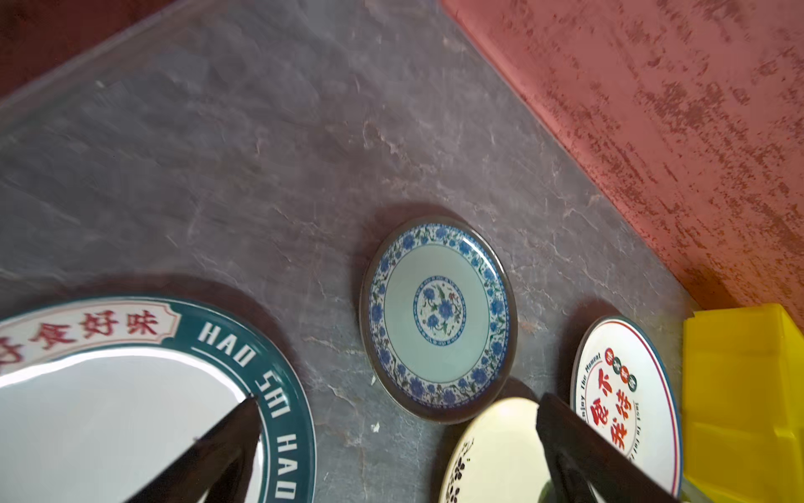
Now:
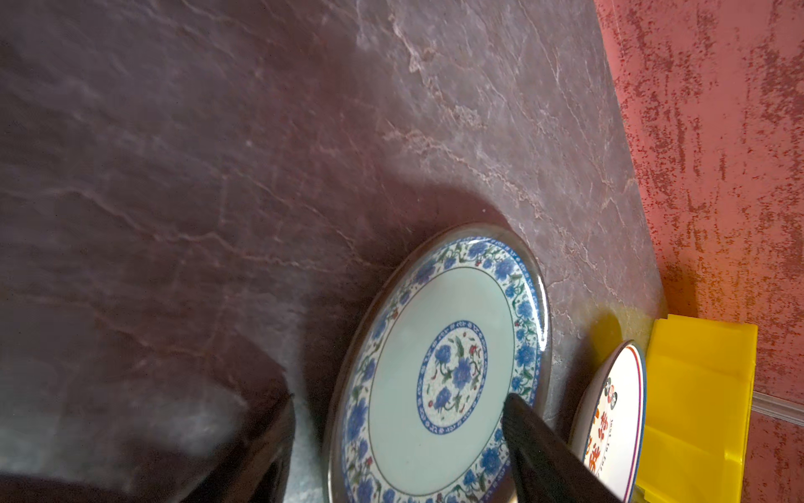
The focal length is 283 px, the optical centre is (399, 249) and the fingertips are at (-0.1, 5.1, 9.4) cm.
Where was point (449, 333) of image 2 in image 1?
[431, 281]
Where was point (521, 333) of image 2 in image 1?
[490, 290]
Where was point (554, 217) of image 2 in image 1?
[511, 222]
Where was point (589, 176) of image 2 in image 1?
[542, 195]
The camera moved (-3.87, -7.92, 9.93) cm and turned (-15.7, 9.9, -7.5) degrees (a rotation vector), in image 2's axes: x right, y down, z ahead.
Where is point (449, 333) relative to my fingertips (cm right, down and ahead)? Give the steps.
Same point in image 1: (431, 281)
Lens distortion: small
Without the rotation = (431, 281) rotated by (15.7, -9.9, 7.5) degrees = (382, 204)
Parallax in y = 204 - 333 = -129 px
Pixels from centre = 204 - 249 = -45 px
Depth = (focal length * move down - pixels from centre * move ahead) / parallax = (283 * (-7.92) - (-45) * 9.93) / (-129) = (-2241.36 - (-446.85)) / (-129) = -1794.51 / (-129) = 13.9 cm
Right of the camera ≈ 2.5 cm
Down from the camera ≈ 3.8 cm
From the fingertips = (right, down, depth) - fingertips = (2.5, 3.8, 13.9) - (-0.1, 5.1, 9.4) = (2.6, -1.3, 4.5) cm
Between the fingers? no
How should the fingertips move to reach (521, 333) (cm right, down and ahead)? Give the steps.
Same point in image 1: (490, 290)
Lens distortion: small
Without the rotation = (490, 290) rotated by (15.7, -9.9, 7.5) degrees = (437, 220)
Parallax in y = 220 - 333 = -113 px
Pixels from centre = 220 - 249 = -29 px
Depth = (focal length * move down - pixels from centre * move ahead) / parallax = (283 * (-7.92) - (-29) * 9.93) / (-113) = (-2241.36 - (-287.97)) / (-113) = -1953.39 / (-113) = 17.3 cm
Right of the camera ≈ 7.5 cm
Down from the camera ≈ 4.8 cm
From the fingertips = (right, down, depth) - fingertips = (7.5, 4.8, 17.3) - (-0.1, 5.1, 9.4) = (7.6, -0.3, 7.9) cm
Between the fingers? no
